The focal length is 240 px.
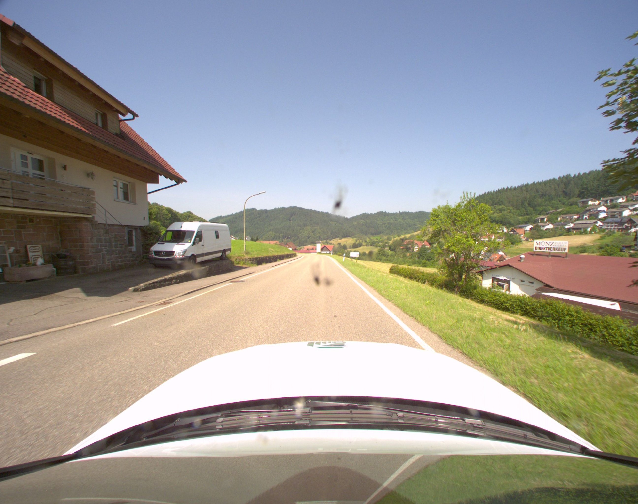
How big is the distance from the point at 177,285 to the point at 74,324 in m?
5.29

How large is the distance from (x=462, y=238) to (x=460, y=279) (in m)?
4.26

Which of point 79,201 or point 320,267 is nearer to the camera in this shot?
point 79,201

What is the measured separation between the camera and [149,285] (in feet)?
30.2

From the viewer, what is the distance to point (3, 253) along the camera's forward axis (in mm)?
7983

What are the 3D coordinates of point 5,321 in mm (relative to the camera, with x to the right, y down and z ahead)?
(-6771, 1493, 5075)

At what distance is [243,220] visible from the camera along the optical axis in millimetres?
23970

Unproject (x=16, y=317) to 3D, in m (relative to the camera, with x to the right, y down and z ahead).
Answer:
(-6.88, 1.49, 5.35)

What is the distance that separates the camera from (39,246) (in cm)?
904

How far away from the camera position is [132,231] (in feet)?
47.7

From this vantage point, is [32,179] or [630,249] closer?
[630,249]

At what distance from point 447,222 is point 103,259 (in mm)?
21411

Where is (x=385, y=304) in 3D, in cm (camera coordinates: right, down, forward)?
(171, 148, 661)

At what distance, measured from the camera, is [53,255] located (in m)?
9.63

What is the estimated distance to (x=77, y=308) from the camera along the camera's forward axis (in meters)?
6.25

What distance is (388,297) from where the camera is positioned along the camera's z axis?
7446 mm

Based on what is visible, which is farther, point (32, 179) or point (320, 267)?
point (320, 267)

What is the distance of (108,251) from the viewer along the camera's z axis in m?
11.4

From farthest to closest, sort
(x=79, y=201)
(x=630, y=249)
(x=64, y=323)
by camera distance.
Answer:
(x=79, y=201) > (x=64, y=323) > (x=630, y=249)

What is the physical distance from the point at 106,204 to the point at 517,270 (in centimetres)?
4004

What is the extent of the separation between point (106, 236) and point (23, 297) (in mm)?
5283

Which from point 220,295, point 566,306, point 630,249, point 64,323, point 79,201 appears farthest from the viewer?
point 566,306

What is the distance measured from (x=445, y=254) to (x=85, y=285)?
19616 mm
